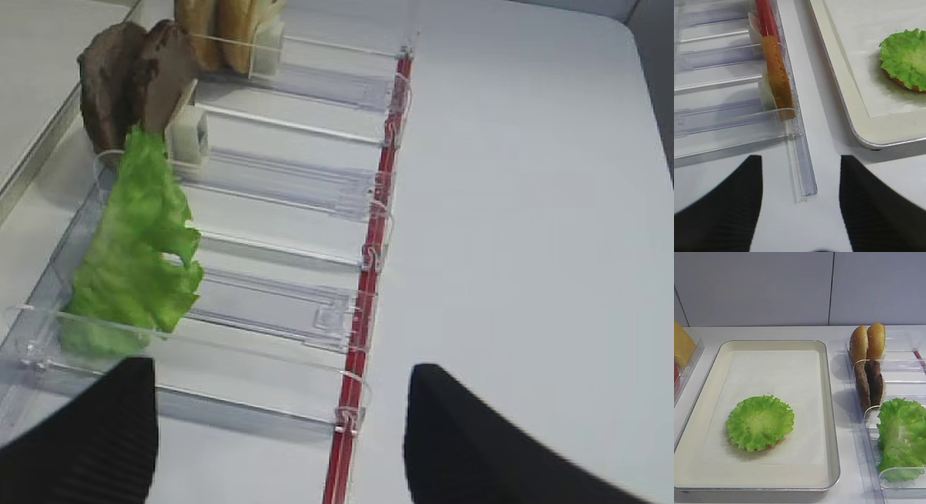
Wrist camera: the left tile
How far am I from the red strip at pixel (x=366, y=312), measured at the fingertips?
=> roughly 222 millimeters
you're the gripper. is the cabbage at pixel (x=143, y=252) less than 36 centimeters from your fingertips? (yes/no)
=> yes
